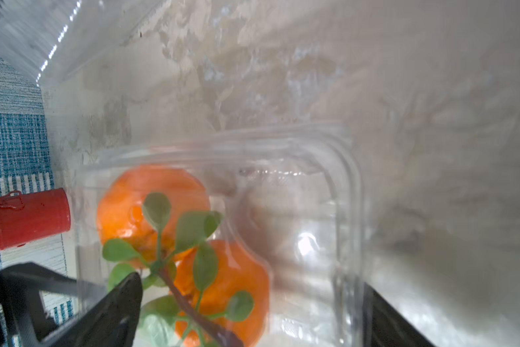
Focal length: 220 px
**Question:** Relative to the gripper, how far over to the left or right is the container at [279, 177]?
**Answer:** 0.022 meters right

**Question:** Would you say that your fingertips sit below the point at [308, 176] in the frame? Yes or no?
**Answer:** Yes

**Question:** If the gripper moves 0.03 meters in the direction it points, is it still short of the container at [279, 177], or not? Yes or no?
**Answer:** Yes

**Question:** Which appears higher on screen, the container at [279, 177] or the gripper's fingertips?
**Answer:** The container at [279, 177]

